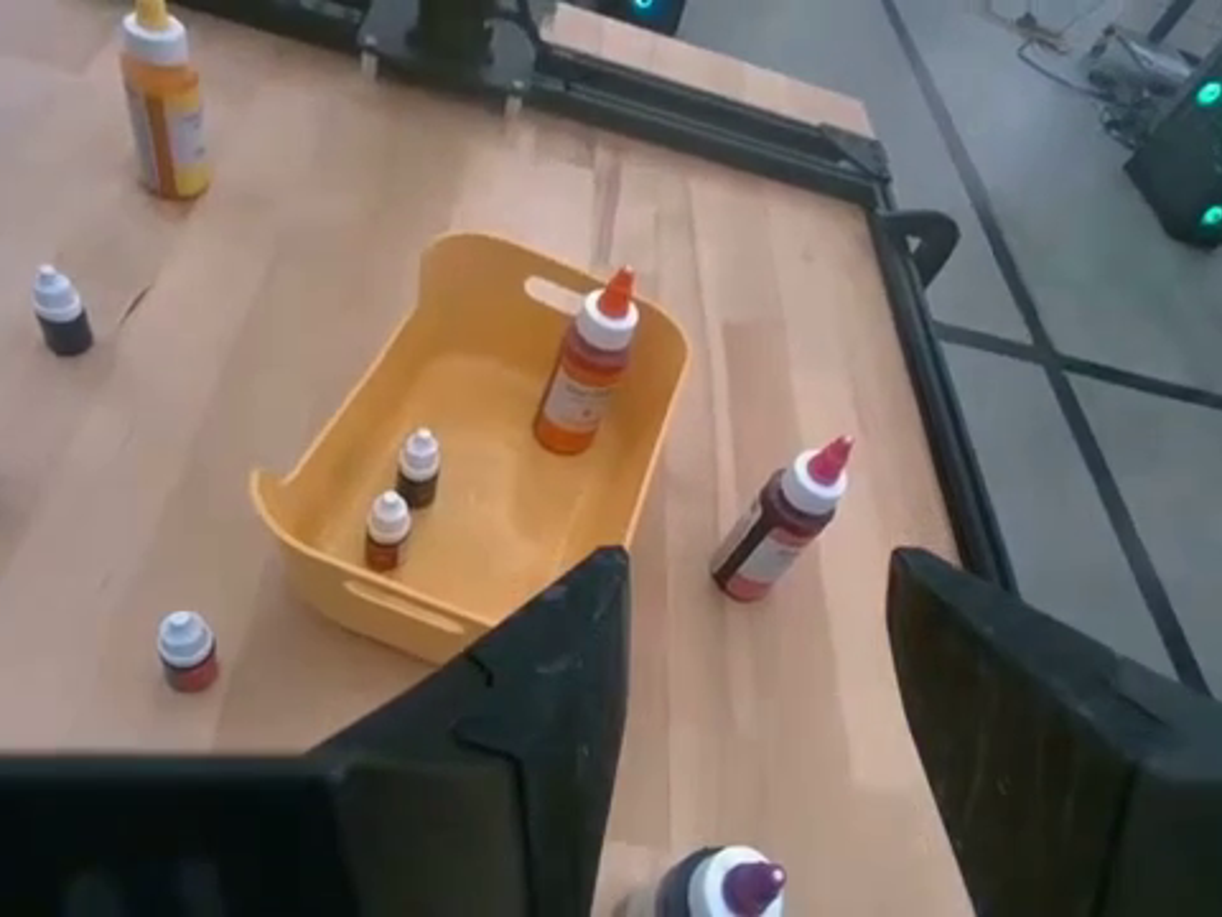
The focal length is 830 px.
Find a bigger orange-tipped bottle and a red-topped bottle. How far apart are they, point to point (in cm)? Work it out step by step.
Bigger orange-tipped bottle: pixel (591, 368), depth ≈ 40.3 cm
Red-topped bottle: pixel (795, 508), depth ≈ 38.5 cm
Offset across the image ≈ 11.7 cm
Depth offset = 40.3 - 38.5 = 1.8 cm
Total distance = √(offset across the image² + depth offset²) = √(11.7² + 1.8²) = 11.8 cm
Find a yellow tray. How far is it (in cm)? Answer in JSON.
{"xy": [528, 508], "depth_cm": 42.4}
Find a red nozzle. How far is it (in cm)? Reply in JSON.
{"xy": [828, 462], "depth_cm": 37.2}
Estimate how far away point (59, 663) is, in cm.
31.6
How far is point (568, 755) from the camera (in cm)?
7.6
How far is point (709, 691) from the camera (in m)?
0.403
